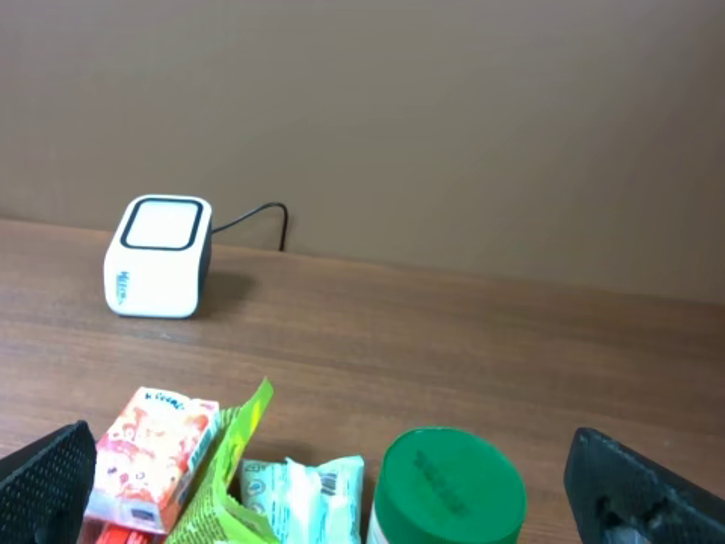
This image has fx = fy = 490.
Quick sanity check: is the green snack bag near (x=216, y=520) closer than 230 mm to the end effector tips?
1. Yes
2. No
Answer:
1. Yes
